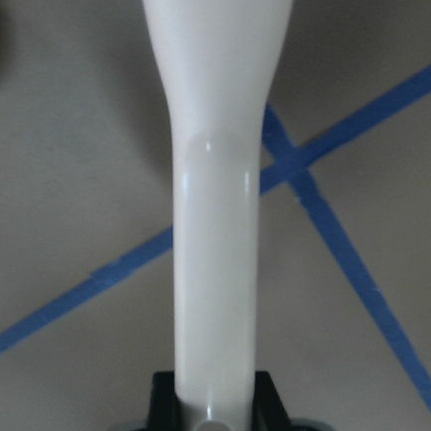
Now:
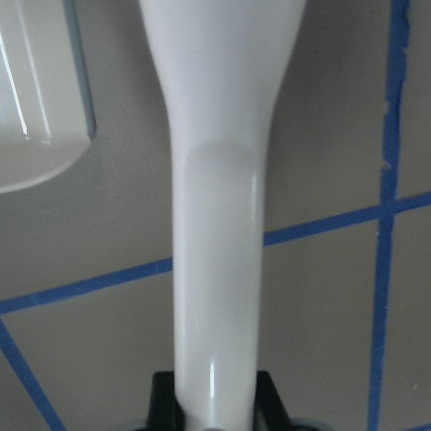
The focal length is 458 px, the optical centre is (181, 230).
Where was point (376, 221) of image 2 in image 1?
[285, 185]
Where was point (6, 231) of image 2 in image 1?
out of view
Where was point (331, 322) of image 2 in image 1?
[302, 323]
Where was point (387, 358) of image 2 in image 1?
[415, 347]
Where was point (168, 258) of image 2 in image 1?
[50, 303]
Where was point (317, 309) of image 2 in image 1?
[273, 312]
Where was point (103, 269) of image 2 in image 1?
out of view
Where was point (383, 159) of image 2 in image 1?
hidden
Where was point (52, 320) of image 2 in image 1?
out of view
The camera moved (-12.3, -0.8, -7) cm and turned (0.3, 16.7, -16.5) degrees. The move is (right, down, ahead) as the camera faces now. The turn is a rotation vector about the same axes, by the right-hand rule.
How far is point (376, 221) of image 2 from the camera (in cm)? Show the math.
In image 1: (285, 185)
Lens distortion: small
Without the rotation = (285, 185) rotated by (-0.3, -16.7, 16.5) degrees = (159, 200)
Parallax in x = 159 − 376 = -217 px
Pixels from centre = 159 − 181 = -22 px
Depth = (focal length × move right − pixels from centre × move ahead) ÷ parallax = (458 × (-12.3) − (-22) × (-7)) ÷ (-217) = (-5633.4 − 154) ÷ (-217) = -5787.4 ÷ (-217) = 26.7 cm
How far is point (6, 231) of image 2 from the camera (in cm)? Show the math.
In image 1: out of view, so can't triangulate
Depth ≈ 23.9 cm
